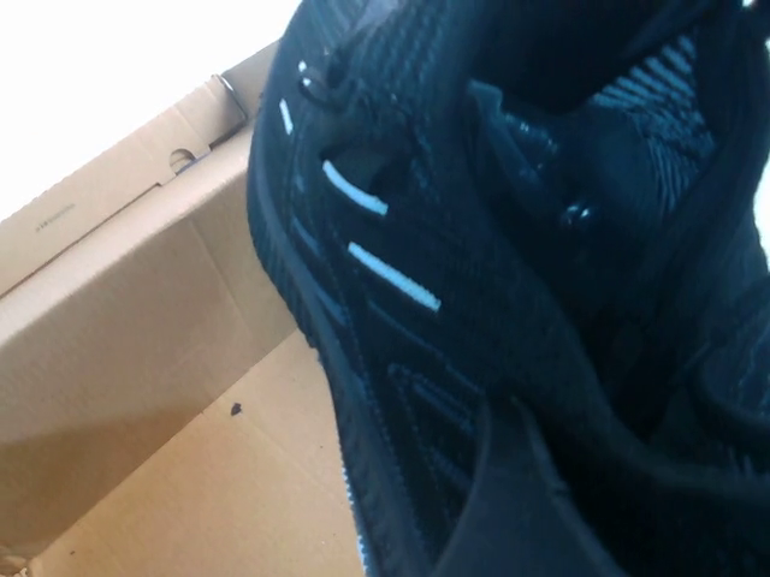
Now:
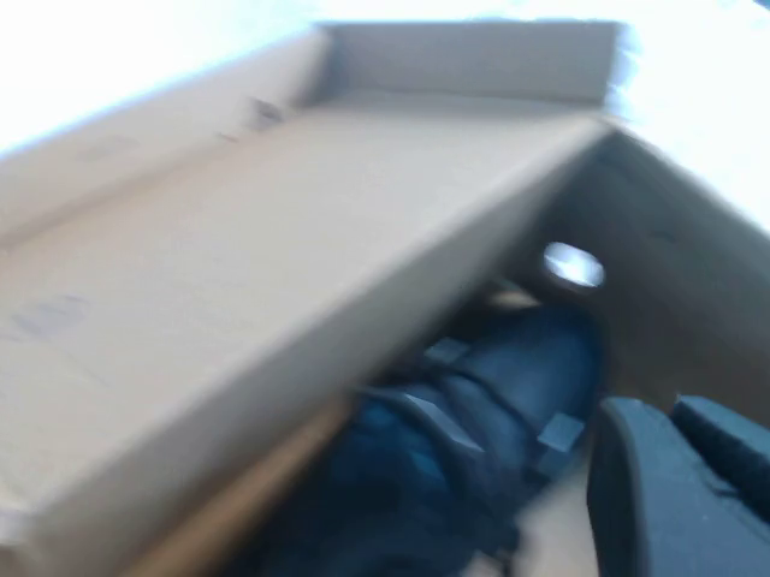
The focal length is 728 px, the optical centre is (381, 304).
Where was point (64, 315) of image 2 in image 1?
out of view
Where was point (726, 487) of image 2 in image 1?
on the gripper
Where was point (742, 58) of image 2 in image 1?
out of view
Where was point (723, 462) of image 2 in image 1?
on the gripper
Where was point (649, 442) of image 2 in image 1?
on the gripper
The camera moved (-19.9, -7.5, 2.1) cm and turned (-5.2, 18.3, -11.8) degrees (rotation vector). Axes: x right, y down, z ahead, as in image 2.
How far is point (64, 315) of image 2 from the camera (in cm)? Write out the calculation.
Same point in image 1: out of view, so can't triangulate
Depth ≈ 27.9 cm
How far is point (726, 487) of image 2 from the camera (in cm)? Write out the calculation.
Same point in image 1: it moves with the camera, so can't triangulate
Depth ≈ 8.4 cm
